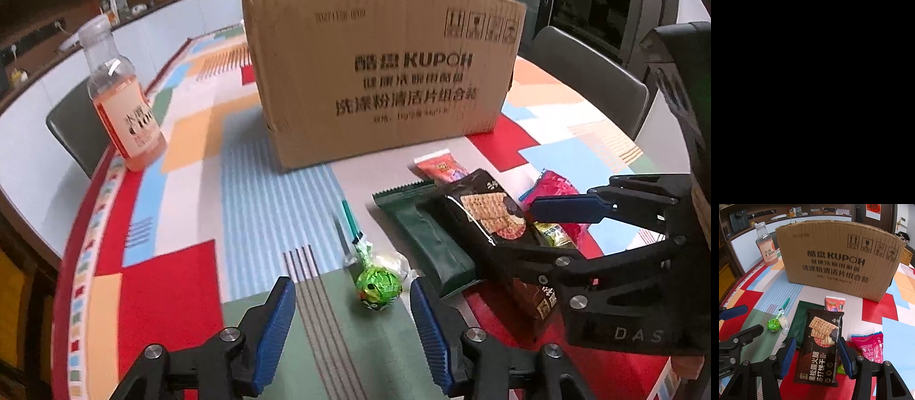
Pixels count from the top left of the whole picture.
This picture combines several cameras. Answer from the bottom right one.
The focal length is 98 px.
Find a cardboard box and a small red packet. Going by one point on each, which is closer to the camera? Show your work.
Cardboard box: pixel (838, 258), depth ≈ 14.2 cm
Small red packet: pixel (835, 304), depth ≈ 18.4 cm
Comparison: 14.2 < 18.4
Answer: cardboard box
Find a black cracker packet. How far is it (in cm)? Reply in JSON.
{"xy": [822, 346], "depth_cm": 12.9}
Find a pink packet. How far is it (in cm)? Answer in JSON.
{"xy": [872, 348], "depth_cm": 11.5}
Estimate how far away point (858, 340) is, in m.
0.13
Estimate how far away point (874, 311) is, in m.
0.18
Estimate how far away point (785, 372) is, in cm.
7.0
